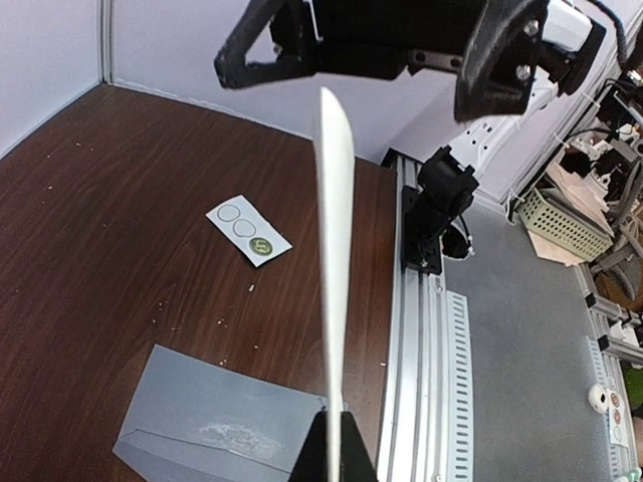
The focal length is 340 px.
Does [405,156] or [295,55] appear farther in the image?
[405,156]

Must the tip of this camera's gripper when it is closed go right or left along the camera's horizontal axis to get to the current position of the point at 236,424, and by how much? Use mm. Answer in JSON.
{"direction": "left", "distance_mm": 94}

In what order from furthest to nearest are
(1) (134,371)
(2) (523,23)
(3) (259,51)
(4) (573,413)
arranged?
1. (3) (259,51)
2. (4) (573,413)
3. (1) (134,371)
4. (2) (523,23)

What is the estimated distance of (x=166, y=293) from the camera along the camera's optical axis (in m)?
0.360

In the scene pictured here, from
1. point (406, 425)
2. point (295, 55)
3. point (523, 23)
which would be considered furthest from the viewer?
point (406, 425)

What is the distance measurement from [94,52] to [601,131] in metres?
1.120

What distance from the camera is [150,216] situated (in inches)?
16.45

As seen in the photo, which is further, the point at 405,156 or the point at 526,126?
the point at 405,156

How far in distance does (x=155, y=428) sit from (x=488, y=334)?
45.8cm

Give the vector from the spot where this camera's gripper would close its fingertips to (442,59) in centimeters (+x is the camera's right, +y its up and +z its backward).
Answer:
(5.9, 15.6, -6.3)

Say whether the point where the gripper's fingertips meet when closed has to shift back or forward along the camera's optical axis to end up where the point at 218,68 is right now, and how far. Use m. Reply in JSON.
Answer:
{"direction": "forward", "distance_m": 0.028}

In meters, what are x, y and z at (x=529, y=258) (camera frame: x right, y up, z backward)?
(0.422, -0.015, -0.633)

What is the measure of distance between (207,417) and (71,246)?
0.909ft

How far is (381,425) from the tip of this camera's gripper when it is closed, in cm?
29.1

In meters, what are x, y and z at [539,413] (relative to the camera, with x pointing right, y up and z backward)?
(0.311, -0.241, -0.400)

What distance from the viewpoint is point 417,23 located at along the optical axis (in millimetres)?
146

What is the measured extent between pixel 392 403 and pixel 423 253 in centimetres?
24.3

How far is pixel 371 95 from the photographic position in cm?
62.1

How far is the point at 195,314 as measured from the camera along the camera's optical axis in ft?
1.174

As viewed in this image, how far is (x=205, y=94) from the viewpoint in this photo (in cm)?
65.6

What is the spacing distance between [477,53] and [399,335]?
0.382 m

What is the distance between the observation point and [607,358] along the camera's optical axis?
523mm

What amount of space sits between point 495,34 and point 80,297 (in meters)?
0.432

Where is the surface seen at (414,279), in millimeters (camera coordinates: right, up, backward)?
(124, -42, -491)

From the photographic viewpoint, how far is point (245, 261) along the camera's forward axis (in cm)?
42.3

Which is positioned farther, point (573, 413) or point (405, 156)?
point (405, 156)

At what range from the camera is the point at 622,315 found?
0.600m
